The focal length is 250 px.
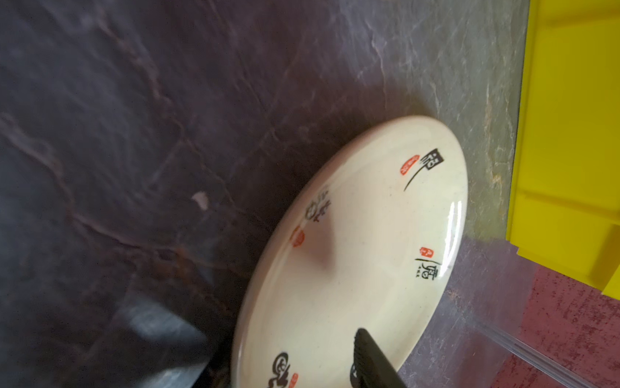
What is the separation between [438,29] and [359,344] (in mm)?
132

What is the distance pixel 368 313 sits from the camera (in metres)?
0.13

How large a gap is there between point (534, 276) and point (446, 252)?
679 mm

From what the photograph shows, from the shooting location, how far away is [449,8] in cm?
12.1

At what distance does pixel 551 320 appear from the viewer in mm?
680

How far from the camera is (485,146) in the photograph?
0.642 ft

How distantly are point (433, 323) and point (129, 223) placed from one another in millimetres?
267

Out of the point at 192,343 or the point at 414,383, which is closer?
the point at 192,343

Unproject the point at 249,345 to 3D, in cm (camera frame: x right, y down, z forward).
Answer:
(-1.9, 4.3, 7.3)

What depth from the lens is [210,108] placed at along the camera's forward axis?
0.218 ft

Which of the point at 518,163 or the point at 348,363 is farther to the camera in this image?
the point at 518,163

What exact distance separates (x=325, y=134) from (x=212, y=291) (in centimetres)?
6.6

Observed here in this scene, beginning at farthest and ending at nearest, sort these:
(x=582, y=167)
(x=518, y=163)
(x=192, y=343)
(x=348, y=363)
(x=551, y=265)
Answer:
(x=551, y=265) > (x=518, y=163) > (x=582, y=167) > (x=348, y=363) > (x=192, y=343)

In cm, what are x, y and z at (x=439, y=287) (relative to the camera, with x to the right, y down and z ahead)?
(8.4, 5.7, 16.3)

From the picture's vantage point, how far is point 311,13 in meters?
0.08

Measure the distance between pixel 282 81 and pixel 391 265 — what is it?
0.336 ft

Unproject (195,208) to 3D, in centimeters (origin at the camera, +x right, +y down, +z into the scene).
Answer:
(-3.4, 0.4, 7.0)

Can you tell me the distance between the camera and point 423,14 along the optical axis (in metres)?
0.11

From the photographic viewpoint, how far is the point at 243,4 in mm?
65

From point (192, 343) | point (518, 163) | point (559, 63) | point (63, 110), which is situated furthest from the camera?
point (518, 163)

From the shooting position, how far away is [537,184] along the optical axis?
246 millimetres

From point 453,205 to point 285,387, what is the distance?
0.406 feet

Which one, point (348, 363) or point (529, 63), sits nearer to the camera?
point (348, 363)
